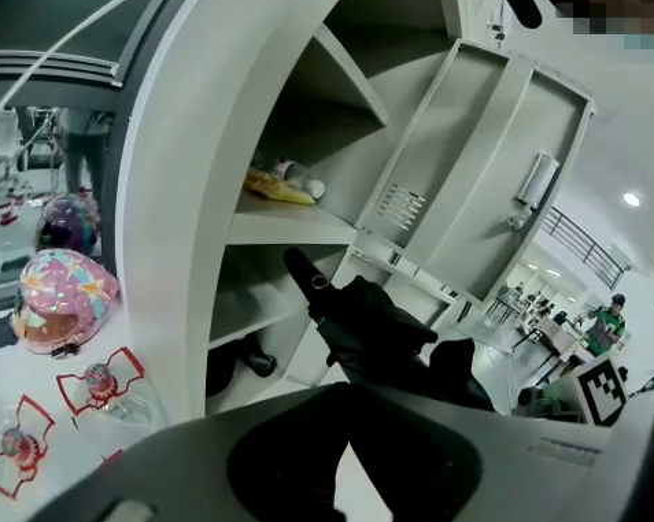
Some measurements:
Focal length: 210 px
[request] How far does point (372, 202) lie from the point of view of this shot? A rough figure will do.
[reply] Around 0.34 meters.
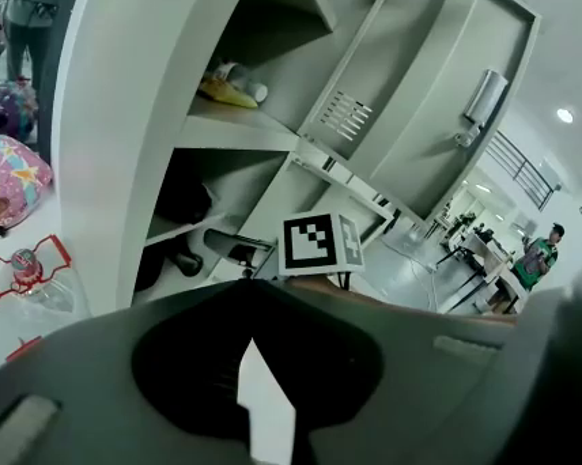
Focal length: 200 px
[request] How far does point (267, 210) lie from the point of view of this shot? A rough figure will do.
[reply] Around 0.42 meters.
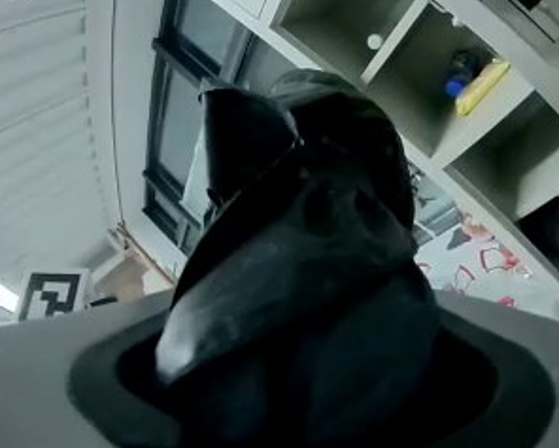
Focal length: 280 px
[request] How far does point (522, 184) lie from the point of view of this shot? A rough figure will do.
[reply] Around 0.52 meters.
